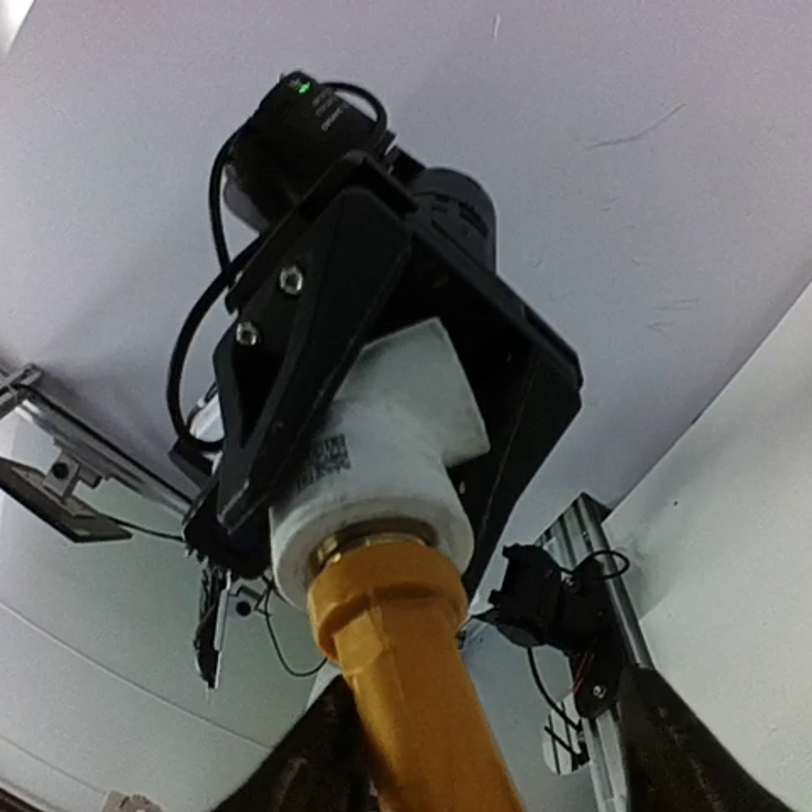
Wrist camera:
Determine whether the white fitting at (401, 422) is positioned to the right of the gripper in the frame. True or false? false
How far forward until the jaws are level with the white fitting at (401, 422)? Give it in mm. Use a full sentence. For the fingertips to be even with the white fitting at (401, 422), the arm must advance 39 mm.
